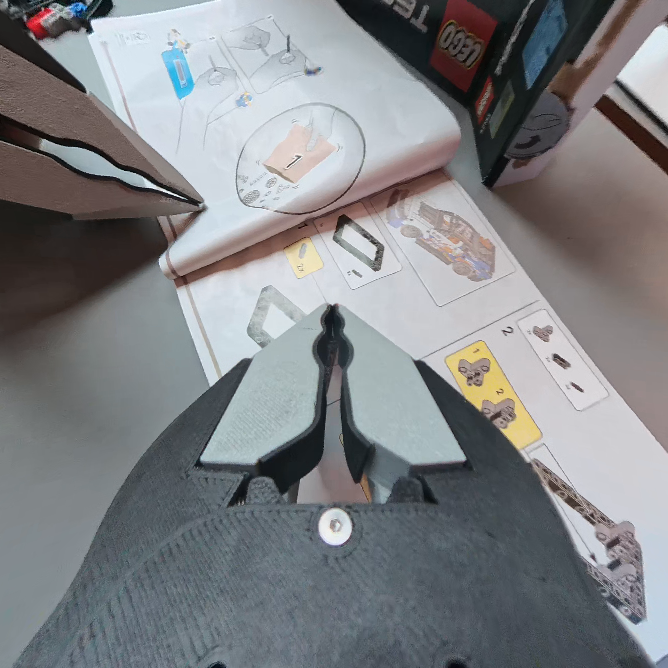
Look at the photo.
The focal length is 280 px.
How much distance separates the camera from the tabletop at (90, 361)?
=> I'd say 156 millimeters.
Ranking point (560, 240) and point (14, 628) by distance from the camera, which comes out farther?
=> Point (560, 240) lies farther out.
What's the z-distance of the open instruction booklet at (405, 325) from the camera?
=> The open instruction booklet at (405, 325) sits about 160 millimeters away.
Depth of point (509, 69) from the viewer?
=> Depth: 165 millimeters.
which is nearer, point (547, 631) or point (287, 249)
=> Looks like point (547, 631).
